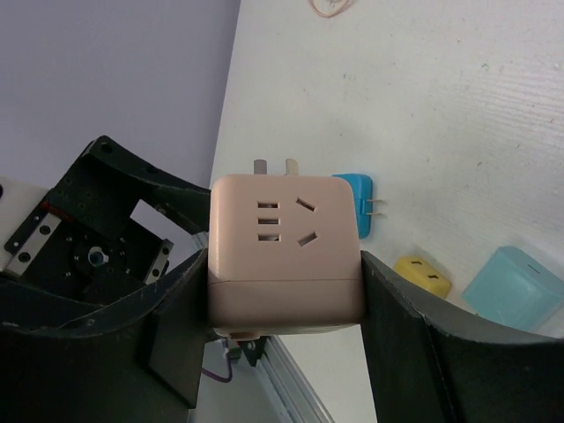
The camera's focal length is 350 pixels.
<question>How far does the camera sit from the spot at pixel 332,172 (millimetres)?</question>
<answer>391</answer>
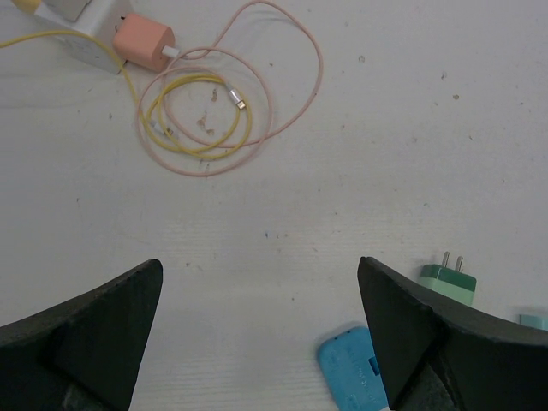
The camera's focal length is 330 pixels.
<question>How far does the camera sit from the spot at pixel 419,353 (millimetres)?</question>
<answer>88</answer>
